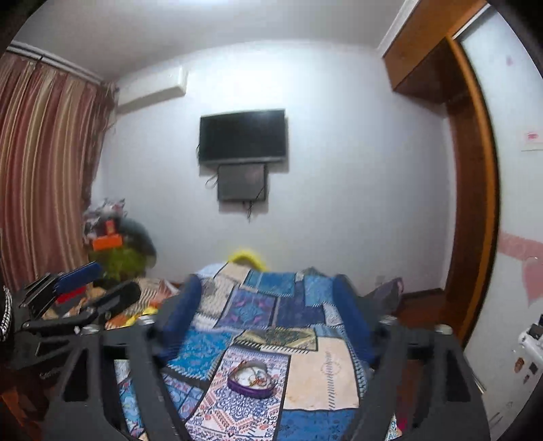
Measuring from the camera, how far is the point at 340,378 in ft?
1.224

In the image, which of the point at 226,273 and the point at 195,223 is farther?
the point at 195,223

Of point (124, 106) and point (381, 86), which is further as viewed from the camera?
point (124, 106)

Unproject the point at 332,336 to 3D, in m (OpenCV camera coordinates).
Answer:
(0.218, 0.359, 0.578)

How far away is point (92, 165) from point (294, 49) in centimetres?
239.7

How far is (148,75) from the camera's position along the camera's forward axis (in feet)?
5.375

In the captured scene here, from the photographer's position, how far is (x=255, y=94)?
1.573 meters

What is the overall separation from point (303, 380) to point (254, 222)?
1393 millimetres

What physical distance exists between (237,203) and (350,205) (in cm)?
92.1

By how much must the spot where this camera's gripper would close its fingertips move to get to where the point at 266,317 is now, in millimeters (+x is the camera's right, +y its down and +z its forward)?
(5, 321, 623)

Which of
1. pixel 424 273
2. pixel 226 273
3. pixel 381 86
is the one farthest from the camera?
pixel 424 273

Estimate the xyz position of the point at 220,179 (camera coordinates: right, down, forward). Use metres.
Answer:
(-0.354, -0.358, 1.625)

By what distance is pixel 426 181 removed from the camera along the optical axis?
1.487 m

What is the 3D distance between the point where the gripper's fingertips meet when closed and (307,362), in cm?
46.4

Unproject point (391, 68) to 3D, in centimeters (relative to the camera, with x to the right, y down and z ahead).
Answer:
(118.5, -145.5, 127.5)

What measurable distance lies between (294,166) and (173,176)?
1.071 m

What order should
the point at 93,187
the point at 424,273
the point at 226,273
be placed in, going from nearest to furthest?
the point at 226,273 < the point at 424,273 < the point at 93,187

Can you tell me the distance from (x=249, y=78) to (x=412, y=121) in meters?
1.561

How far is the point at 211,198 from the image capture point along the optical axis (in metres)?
1.729

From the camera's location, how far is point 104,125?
167.8cm

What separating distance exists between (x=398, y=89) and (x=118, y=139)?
9.506 feet

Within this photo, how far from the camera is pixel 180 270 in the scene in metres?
1.843

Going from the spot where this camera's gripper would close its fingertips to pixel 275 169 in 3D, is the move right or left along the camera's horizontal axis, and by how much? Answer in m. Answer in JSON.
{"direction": "right", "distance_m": 0.083}

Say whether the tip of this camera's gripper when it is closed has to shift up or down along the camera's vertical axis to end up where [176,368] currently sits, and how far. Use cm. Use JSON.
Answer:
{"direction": "down", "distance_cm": 31.1}

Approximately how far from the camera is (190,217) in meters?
1.769

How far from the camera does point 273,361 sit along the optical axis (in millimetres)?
454
